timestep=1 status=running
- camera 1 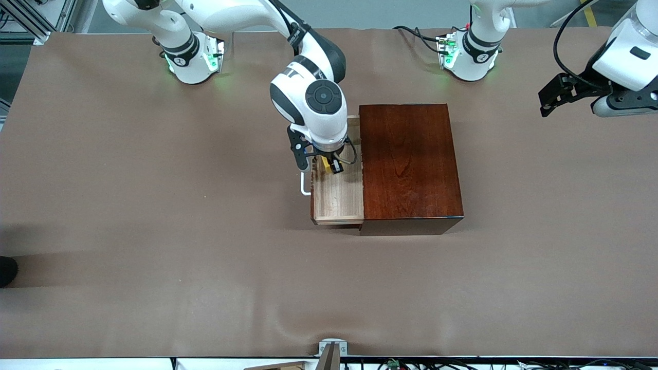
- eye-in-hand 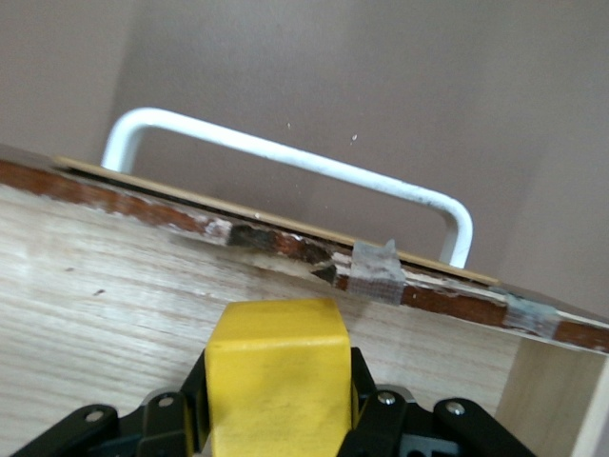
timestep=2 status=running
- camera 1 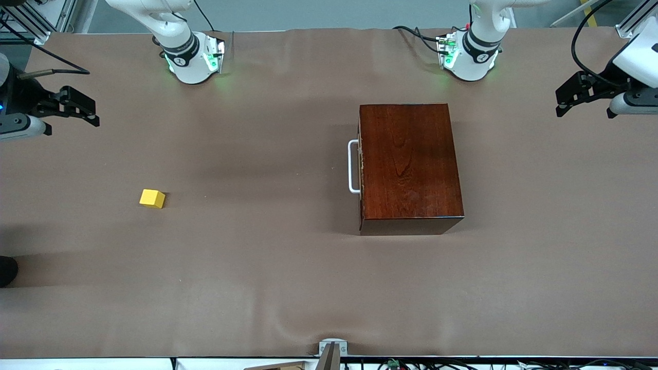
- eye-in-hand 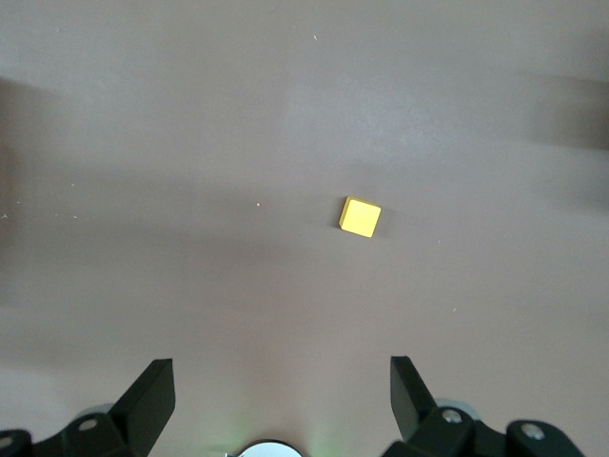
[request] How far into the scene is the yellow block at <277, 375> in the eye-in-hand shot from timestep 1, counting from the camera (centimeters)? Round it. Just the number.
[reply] 12
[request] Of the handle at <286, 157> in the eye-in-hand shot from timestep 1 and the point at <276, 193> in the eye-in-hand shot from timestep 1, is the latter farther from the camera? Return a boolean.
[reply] true
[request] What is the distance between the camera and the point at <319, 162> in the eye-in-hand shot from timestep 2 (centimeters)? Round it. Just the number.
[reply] 60
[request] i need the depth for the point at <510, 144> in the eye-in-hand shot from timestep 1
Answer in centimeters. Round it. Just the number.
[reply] 31
